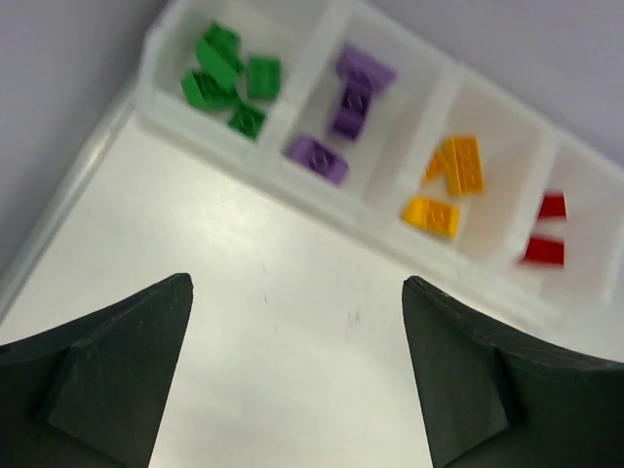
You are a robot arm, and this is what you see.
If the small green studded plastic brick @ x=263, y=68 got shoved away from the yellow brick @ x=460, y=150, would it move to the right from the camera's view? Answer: no
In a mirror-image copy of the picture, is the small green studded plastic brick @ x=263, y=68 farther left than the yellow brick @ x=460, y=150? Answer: no
